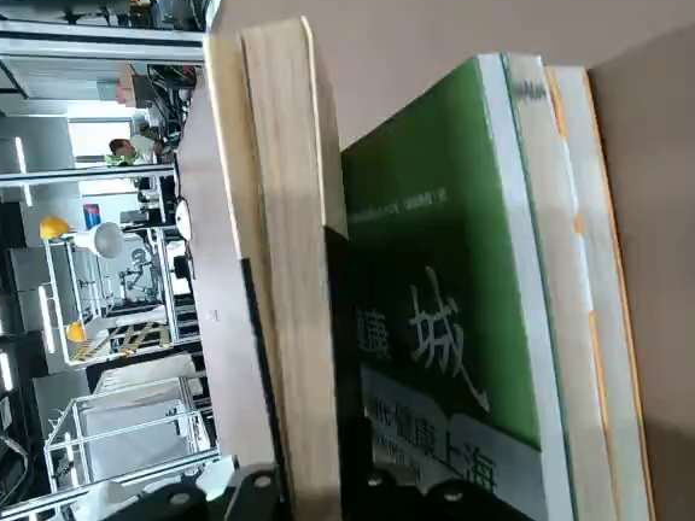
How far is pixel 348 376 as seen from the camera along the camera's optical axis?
0.432ft

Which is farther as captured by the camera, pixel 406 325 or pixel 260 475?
pixel 406 325

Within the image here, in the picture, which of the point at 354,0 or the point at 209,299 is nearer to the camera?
the point at 354,0

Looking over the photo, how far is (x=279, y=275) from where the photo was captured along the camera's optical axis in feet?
0.331

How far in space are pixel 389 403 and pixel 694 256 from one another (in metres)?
0.146

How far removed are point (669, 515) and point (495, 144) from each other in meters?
0.127

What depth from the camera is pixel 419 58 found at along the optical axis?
0.777ft

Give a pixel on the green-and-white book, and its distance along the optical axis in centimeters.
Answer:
(453, 309), 16.2 centimeters

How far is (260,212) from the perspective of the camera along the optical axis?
0.100 metres

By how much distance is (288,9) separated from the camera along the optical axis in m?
0.410

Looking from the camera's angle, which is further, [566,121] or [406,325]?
[406,325]

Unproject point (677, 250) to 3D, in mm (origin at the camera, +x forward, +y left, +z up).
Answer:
(130, -94, 3)

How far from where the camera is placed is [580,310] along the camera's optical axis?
137 millimetres

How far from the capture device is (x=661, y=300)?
0.443 feet

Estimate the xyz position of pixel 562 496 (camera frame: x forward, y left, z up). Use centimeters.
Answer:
(13.2, -6.3, -6.9)

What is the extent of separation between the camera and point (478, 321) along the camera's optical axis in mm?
149

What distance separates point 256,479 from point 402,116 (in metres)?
0.127

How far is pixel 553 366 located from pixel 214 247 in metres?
1.047
